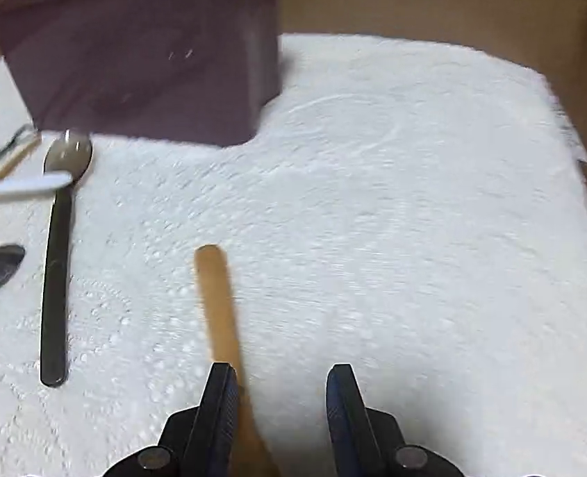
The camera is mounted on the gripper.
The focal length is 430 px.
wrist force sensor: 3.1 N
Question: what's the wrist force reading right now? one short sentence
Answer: the wrist force sensor reads 3.1 N.

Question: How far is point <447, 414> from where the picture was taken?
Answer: 134 mm

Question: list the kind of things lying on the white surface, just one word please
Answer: utensils

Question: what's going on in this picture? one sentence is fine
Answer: a gripper with two black fingers is over a wooden-handled tool on a white textured cloth, with some spoons to the left and a dark purple box at the back.

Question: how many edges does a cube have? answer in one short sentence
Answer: a cube has 12 edges.

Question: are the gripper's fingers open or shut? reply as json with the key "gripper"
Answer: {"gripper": "open"}

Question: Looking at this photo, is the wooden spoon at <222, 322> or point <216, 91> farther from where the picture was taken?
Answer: Point <216, 91>

